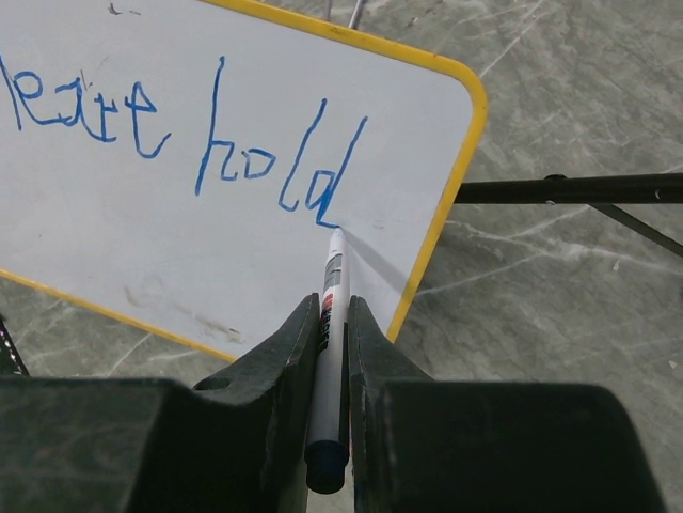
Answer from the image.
- farther of the marker located at <333, 266> and the blue writing located at <251, 165>: blue writing
- the surface at <334, 327> depth (from camera) (cm): 12.9
- the surface at <431, 156> vs the surface at <581, 215> closest: surface at <431, 156>
- the surface at <86, 159> observed depth (cm): 22.1
